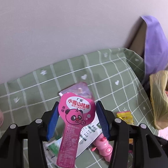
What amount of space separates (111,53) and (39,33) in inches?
9.11

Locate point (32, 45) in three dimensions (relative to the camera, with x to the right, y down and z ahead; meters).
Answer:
(-0.111, -0.084, 0.161)

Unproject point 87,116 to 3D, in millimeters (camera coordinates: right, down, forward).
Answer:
(5, 40, 106)

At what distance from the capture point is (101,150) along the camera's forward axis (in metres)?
0.16

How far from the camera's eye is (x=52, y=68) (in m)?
0.23

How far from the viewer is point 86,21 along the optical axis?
6.98 inches

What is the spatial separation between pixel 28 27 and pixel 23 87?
155 mm

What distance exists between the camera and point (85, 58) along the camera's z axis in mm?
247

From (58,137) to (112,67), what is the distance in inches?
9.72

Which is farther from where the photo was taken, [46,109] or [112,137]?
[46,109]

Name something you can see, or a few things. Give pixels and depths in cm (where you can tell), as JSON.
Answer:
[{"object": "pink panda snack wrapper", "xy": [74, 120], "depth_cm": 10.0}, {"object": "yellow trash bag", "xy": [165, 100]}, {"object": "green checked cloth", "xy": [107, 76], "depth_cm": 26.6}, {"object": "green-and-white wrapper", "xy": [88, 133], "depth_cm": 16.9}, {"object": "purple packet", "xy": [78, 88], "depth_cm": 24.5}, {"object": "purple pillow", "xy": [154, 47]}]

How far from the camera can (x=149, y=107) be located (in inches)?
11.49

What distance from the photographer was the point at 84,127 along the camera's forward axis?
176 millimetres

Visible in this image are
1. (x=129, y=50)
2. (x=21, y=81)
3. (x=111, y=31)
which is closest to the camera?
(x=21, y=81)

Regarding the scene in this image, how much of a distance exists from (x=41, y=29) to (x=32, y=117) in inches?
7.68

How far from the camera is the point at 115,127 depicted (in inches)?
2.86

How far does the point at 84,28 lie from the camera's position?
19.3 cm

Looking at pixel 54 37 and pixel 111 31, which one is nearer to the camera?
pixel 54 37
